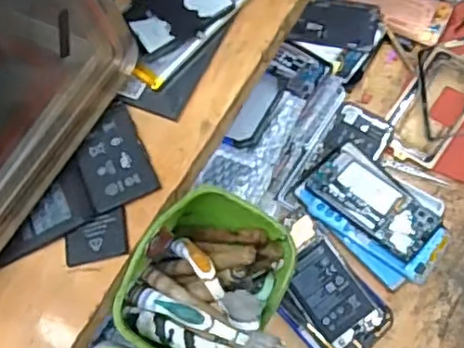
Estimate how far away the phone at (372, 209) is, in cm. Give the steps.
Opposite edges: (322, 160), (427, 243)
Real size across the view ≈ 15.9 cm
Size in the image = √((427 − 322)² + (243 − 160)²) = 134 px
Focal length ≈ 620 px
Depth = focal length × real size ÷ size in the image = 620 × 15.9 ÷ 134 = 73.6 cm
